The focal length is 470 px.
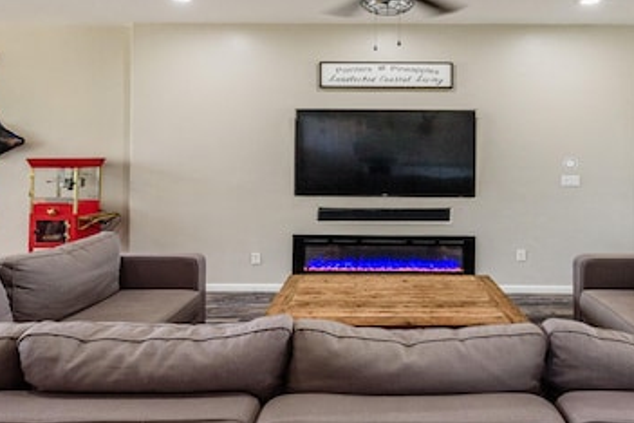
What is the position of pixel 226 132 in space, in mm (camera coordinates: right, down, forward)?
(-849, -791, 4710)

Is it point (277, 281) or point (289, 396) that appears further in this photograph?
point (277, 281)

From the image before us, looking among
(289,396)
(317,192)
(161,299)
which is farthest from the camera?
(317,192)

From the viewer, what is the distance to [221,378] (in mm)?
1288

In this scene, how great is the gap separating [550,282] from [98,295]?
378 cm

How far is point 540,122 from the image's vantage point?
4.26m

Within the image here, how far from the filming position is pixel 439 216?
4.47 m

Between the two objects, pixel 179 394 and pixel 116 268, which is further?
pixel 116 268

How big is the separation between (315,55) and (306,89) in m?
0.35

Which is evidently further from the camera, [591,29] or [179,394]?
[591,29]

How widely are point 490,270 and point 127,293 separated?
3.12m

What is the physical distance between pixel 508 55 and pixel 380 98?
1.32m

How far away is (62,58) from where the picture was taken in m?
4.94

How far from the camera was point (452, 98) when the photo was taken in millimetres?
4353

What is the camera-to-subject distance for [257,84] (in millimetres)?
4599

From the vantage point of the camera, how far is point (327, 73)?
447cm

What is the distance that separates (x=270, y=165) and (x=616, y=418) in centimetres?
391

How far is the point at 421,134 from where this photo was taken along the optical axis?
4.39 metres

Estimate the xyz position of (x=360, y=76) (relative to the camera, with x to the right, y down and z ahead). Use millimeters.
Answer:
(433, -1311, 4427)

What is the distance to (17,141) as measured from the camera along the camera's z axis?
5033 millimetres

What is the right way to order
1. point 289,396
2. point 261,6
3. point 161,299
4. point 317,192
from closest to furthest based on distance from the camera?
1. point 289,396
2. point 161,299
3. point 261,6
4. point 317,192

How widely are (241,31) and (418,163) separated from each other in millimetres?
2146

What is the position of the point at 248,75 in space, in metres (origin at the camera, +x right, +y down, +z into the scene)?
(-0.64, -1.35, 4.60)
